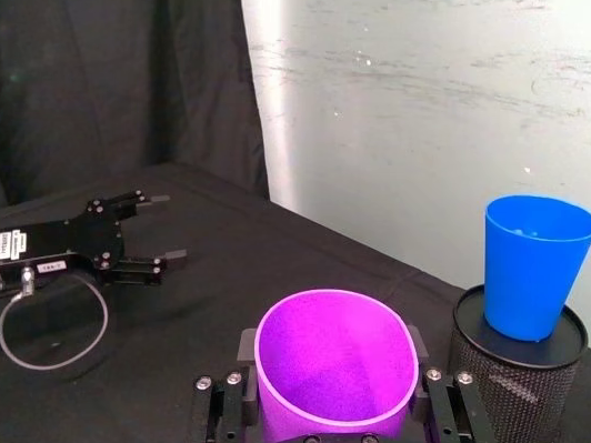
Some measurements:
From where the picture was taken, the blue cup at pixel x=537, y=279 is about 26 cm away.
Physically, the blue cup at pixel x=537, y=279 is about 10 cm in length.
